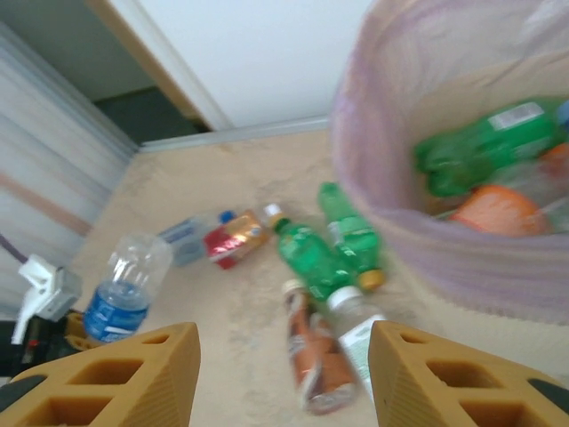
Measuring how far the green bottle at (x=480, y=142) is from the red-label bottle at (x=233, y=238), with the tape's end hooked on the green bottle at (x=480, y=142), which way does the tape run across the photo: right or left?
Left
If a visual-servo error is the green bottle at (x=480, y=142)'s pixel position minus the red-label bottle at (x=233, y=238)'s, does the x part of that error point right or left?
Right
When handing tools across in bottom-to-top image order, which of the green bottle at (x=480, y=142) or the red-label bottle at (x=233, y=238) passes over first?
The red-label bottle
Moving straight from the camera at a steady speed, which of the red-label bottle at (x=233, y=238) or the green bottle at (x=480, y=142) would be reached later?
The red-label bottle
